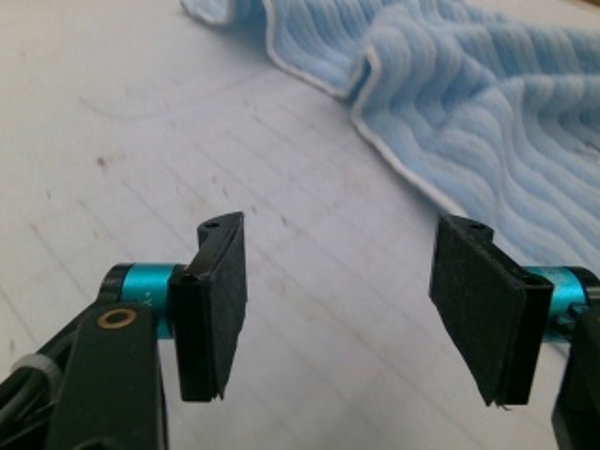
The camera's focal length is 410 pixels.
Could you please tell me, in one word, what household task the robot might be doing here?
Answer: Folding
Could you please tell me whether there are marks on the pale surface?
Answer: Yes, there are faint lines and small dark spots on it.
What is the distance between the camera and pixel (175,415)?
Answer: 0.120 meters
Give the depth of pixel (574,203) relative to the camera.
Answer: 0.205 meters
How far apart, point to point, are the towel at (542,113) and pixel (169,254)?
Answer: 0.227 meters
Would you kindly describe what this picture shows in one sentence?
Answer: A robot gripper with two open black jaws is held over a pale, marked surface, with a rumpled blue striped cloth lying towards the upper right.
